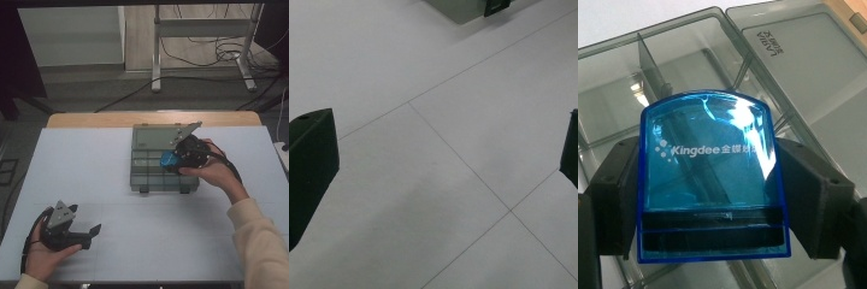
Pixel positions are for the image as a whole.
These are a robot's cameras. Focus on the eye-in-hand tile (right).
the spot at 830,266 z distance from camera (centimeters): 18.3
the smoky grey-green compartment box at 609,77 z distance from camera (centimeters): 19.8
the spot at 668,25 z distance from camera (centimeters): 18.3
the translucent blue holder at 712,181 z distance from camera (centimeters): 7.8
the spot at 665,187 z distance from camera (centimeters): 7.6
